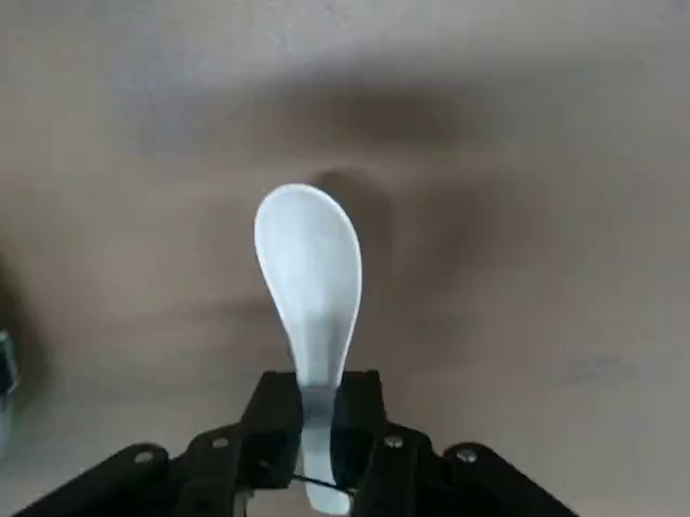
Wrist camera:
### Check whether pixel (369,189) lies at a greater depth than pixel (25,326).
No.

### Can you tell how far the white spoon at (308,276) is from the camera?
~0.144m.

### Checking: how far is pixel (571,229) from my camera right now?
~0.163m.

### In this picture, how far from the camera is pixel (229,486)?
~0.084m.

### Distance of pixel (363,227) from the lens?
~0.168m.

